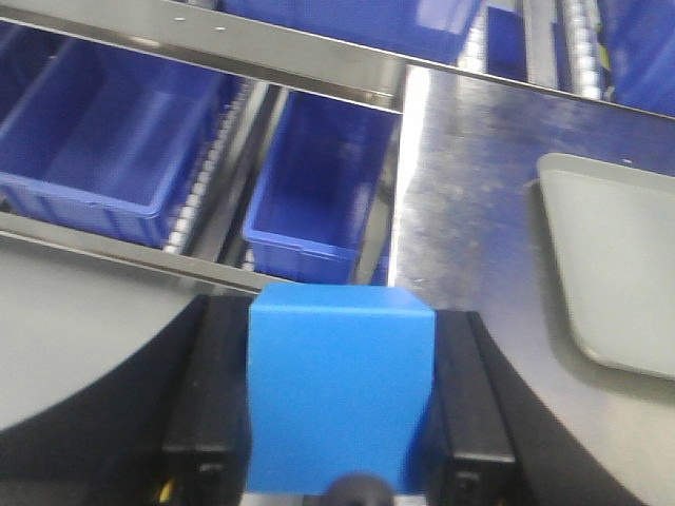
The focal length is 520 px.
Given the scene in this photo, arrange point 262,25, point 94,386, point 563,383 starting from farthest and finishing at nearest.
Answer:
point 262,25
point 563,383
point 94,386

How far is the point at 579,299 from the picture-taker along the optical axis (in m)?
0.42

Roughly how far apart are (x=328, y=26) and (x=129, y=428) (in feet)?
2.14

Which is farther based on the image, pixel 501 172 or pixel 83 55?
pixel 83 55

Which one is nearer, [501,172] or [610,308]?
[610,308]

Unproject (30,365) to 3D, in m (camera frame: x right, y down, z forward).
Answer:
(-0.604, 0.279, 1.058)

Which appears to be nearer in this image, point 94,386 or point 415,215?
point 94,386

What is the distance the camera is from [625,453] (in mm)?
344

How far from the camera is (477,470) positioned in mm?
76

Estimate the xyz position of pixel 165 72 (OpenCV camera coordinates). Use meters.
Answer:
(-0.377, -0.359, 1.206)

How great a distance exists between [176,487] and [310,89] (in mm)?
714

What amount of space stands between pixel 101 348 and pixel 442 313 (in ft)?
3.71

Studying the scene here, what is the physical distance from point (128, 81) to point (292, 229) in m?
0.54

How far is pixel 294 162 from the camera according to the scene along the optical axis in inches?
50.02

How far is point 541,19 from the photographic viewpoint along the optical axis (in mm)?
741

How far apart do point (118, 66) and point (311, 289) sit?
126.6 cm

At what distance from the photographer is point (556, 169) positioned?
54.1 centimetres

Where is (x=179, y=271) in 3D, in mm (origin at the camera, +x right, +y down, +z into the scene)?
(-327, 96, 1146)

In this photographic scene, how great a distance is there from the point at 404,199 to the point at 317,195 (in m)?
0.73

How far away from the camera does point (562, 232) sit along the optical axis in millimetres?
470

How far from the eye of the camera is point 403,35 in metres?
0.65

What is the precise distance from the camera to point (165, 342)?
3.67 inches

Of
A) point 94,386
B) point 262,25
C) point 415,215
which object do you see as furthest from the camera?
point 262,25
